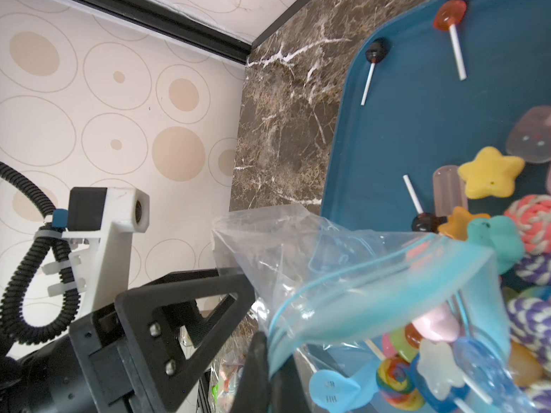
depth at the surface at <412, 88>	0.16 m
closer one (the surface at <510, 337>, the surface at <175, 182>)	The surface at <510, 337>
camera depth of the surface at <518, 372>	0.09 m
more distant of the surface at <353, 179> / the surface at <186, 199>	The surface at <186, 199>
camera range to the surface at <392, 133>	0.17 m
